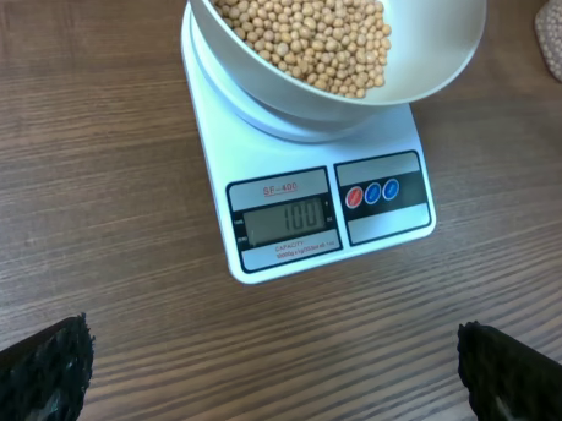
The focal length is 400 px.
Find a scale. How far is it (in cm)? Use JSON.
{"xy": [323, 200], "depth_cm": 25.7}
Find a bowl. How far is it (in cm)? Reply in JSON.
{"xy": [435, 9], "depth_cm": 24.3}
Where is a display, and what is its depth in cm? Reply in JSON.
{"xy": [290, 219], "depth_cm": 25.0}
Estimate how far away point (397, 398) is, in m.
0.266
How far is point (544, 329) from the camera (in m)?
0.313
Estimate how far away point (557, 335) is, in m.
0.315
